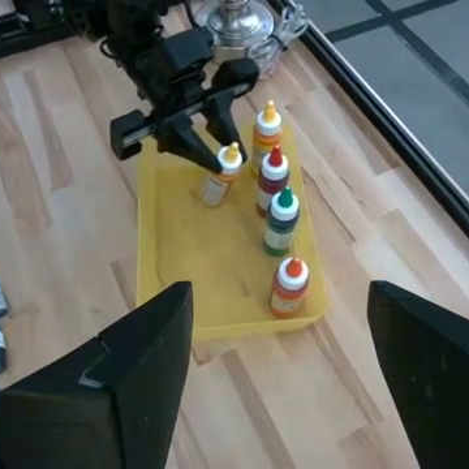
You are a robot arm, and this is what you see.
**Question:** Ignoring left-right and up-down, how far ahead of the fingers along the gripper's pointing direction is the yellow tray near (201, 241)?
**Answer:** 0.379 m.

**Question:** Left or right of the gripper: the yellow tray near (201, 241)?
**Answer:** Left.

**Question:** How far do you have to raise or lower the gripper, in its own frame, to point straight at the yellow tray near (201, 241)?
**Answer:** 0.137 m down.

